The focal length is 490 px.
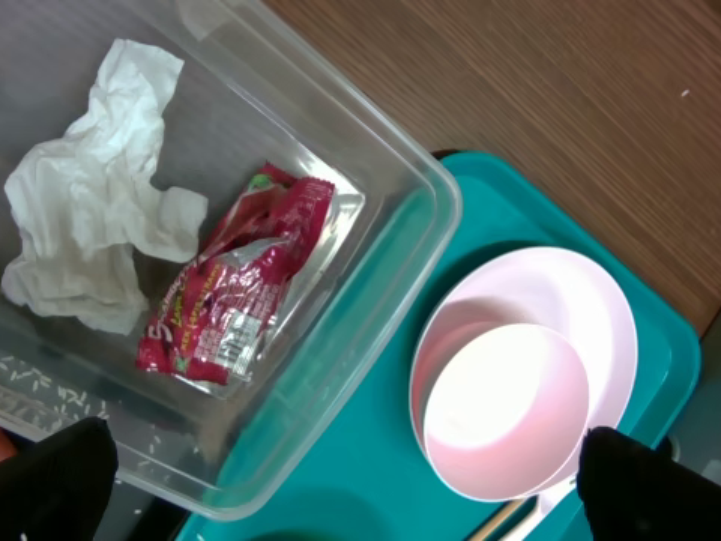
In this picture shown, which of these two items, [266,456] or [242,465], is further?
[242,465]

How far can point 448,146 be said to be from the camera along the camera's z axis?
32.3 cm

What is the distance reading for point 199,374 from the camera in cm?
26.0

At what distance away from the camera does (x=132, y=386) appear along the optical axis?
28.2cm

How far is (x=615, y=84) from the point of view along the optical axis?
0.35 metres

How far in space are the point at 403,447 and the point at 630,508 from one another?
28.2 cm

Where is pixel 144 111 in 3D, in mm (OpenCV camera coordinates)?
(-110, -81, 245)

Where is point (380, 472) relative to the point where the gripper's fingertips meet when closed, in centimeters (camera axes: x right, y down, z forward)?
(1.8, 11.0, 25.1)

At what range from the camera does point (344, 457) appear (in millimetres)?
336

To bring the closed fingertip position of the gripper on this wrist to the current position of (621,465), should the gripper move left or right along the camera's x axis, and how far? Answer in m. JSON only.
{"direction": "right", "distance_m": 0.047}

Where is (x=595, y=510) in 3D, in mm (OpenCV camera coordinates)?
(44, 45, 91)

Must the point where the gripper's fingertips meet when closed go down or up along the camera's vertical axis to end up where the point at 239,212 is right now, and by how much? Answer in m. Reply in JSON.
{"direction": "up", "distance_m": 0.065}

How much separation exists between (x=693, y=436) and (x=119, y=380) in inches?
16.44

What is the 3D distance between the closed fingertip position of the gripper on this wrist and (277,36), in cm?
16.1

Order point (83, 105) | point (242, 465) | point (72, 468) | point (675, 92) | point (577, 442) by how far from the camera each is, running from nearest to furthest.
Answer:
1. point (72, 468)
2. point (83, 105)
3. point (242, 465)
4. point (577, 442)
5. point (675, 92)

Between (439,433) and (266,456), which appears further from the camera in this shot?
(439,433)

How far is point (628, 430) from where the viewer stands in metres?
0.41

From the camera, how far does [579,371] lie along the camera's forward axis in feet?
1.07

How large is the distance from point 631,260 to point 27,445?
429 mm

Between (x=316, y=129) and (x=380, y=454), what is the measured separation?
223 millimetres

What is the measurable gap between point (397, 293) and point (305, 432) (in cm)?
7.8

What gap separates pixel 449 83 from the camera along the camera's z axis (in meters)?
0.32

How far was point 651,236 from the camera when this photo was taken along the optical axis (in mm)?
387

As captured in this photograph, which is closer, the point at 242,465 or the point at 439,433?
the point at 242,465

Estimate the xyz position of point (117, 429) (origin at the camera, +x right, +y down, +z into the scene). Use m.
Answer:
(-0.138, 0.090, 0.272)

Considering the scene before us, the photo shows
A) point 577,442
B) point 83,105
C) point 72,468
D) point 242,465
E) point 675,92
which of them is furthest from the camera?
point 675,92

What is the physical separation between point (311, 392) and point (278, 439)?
0.102 feet
